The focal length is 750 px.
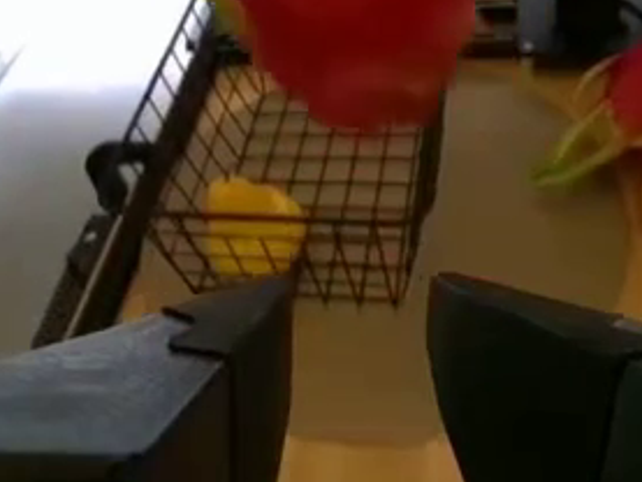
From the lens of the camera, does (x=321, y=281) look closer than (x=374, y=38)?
No

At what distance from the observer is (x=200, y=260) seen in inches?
25.09

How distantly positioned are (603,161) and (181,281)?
1.139 feet

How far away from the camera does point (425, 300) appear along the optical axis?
571 millimetres

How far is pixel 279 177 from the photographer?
0.687 metres

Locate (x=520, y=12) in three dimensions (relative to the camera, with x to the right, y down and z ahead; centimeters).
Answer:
(19.4, -22.3, 72.4)

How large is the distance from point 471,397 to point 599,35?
25.99 inches

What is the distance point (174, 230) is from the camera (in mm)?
663

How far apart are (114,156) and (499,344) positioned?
25.75 inches

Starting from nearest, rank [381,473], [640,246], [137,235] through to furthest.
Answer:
[381,473], [640,246], [137,235]

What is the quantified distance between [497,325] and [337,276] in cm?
51.0

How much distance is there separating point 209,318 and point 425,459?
436 millimetres

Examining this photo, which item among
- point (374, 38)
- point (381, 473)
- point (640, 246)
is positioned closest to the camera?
point (374, 38)

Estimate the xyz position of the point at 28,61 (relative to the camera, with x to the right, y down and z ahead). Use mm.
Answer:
(-1034, -634, 2572)

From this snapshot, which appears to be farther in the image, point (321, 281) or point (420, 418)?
point (321, 281)

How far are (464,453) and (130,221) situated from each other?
0.596 meters

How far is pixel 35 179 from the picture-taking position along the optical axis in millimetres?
2103

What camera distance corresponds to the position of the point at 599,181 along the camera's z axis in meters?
0.616

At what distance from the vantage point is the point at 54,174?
2105 millimetres

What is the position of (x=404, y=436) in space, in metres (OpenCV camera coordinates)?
(0.053, 0.126, 0.499)

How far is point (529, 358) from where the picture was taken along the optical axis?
3.24 inches

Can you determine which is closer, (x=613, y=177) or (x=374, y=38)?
(x=374, y=38)

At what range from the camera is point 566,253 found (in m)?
0.575
